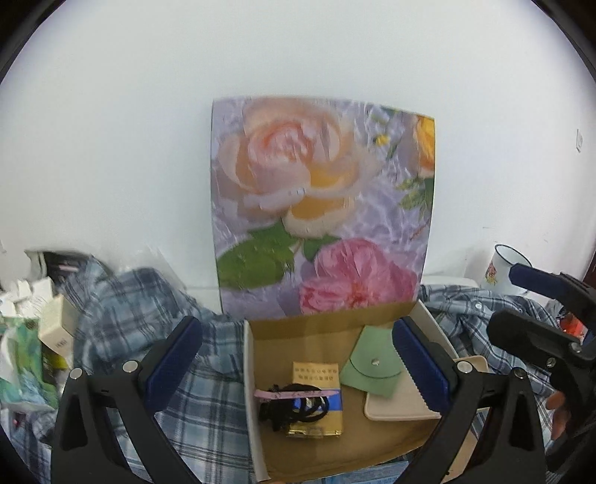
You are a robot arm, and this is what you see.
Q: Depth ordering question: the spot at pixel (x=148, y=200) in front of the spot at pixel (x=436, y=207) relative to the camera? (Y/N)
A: Y
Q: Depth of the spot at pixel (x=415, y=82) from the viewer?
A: Somewhere near 230mm.
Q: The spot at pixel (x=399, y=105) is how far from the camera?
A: 250mm.
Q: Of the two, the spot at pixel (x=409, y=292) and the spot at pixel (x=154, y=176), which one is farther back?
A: The spot at pixel (x=409, y=292) is deeper.
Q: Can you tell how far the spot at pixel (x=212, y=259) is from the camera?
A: I'd estimate 340mm.
